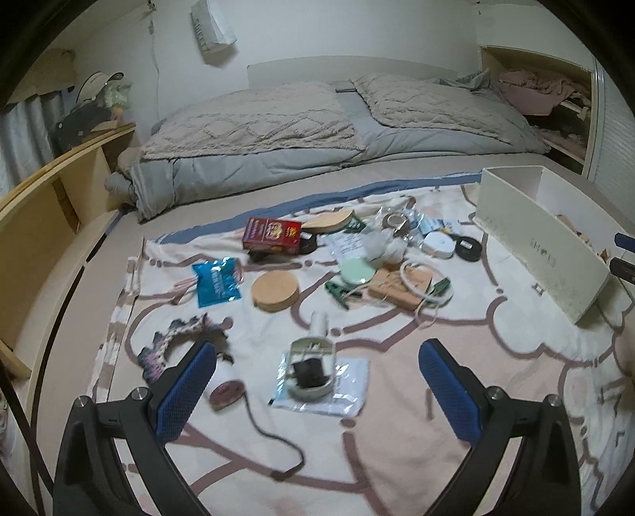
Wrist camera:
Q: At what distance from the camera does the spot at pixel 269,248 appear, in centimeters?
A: 36.8 cm
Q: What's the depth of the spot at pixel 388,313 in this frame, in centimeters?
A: 28.9 cm
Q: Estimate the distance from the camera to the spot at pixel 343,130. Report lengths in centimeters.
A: 67.4 cm
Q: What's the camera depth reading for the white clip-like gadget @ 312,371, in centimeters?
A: 20.3 cm
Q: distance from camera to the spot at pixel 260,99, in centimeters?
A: 70.7 cm
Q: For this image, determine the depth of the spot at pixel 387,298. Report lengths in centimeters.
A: 30.0 cm
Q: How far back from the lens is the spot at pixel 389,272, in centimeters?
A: 32.6 cm
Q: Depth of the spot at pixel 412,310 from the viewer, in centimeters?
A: 28.6 cm
